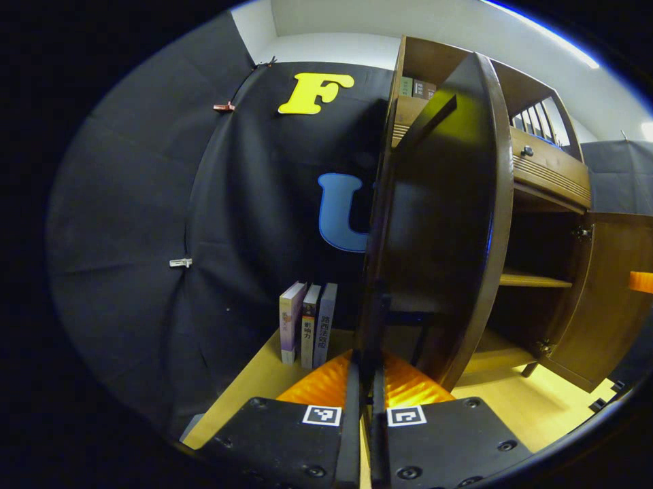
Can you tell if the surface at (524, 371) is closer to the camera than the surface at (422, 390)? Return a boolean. false
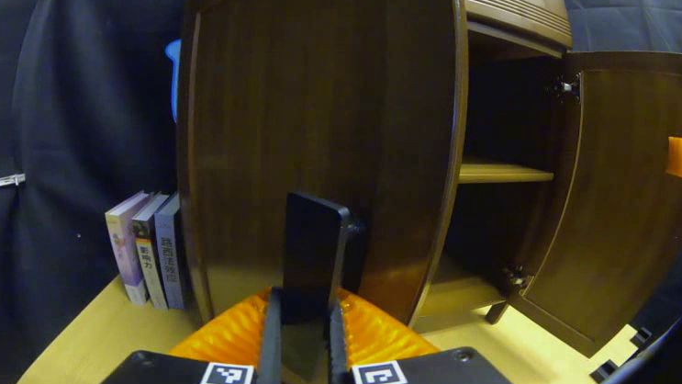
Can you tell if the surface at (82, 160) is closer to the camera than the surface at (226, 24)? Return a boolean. false
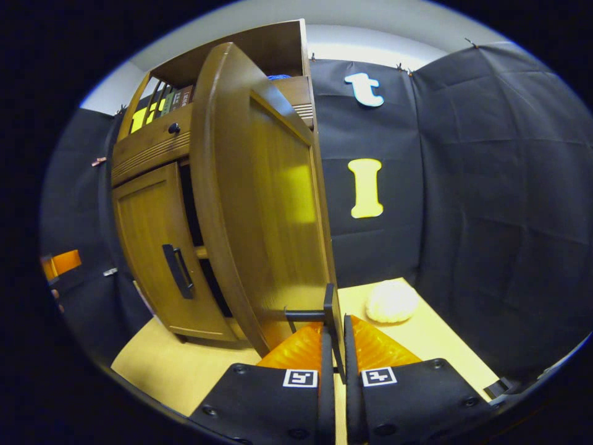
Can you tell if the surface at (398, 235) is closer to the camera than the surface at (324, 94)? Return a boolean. false
